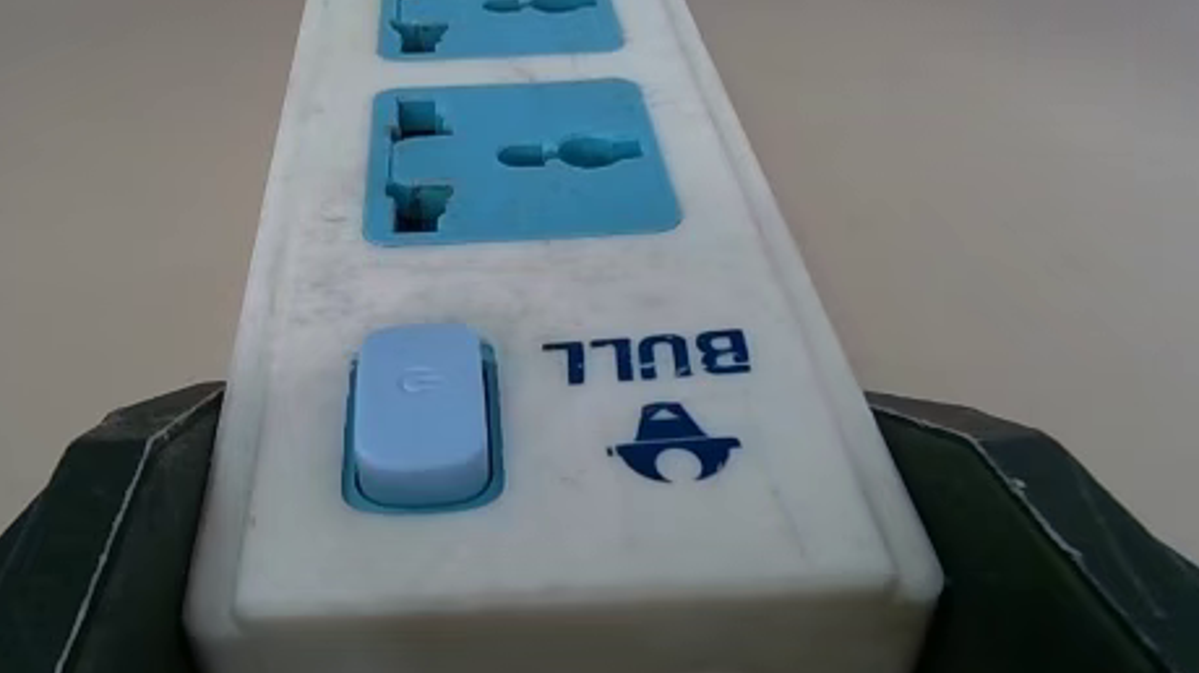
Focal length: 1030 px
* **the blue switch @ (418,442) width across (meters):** 0.011
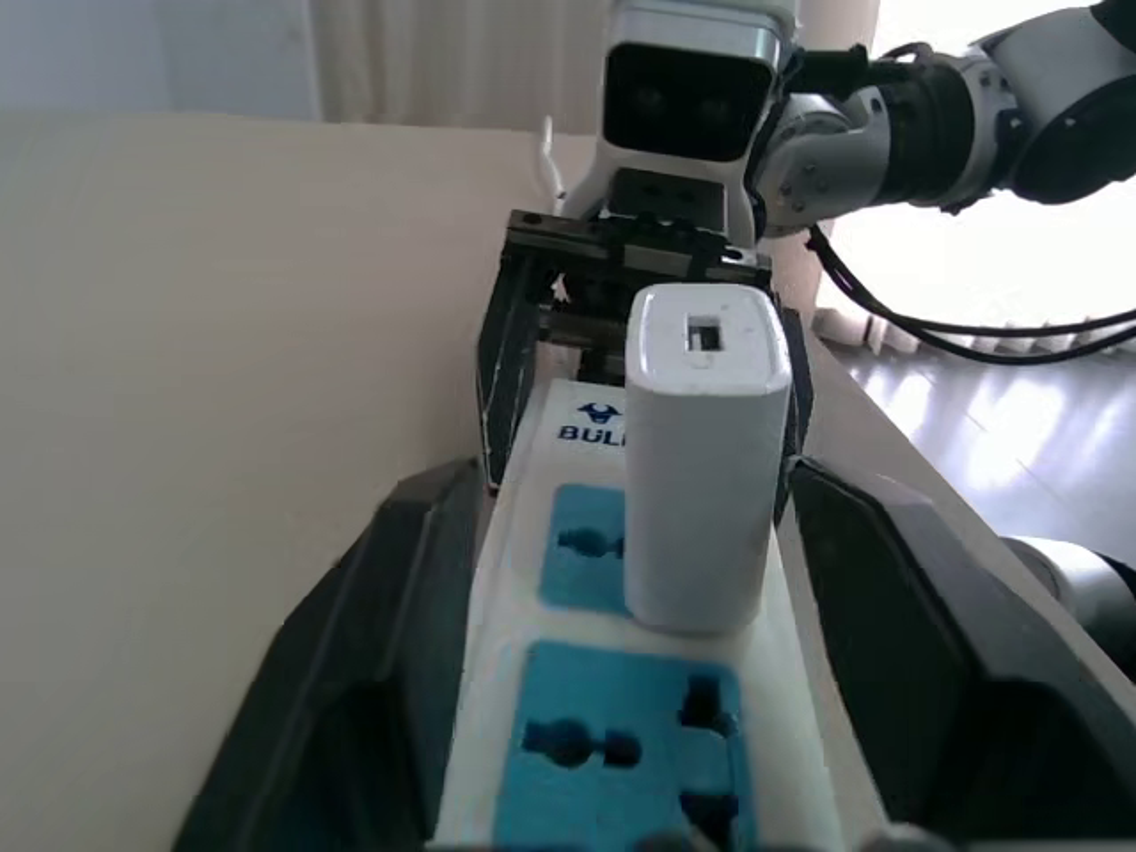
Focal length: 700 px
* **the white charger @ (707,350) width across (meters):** 0.020
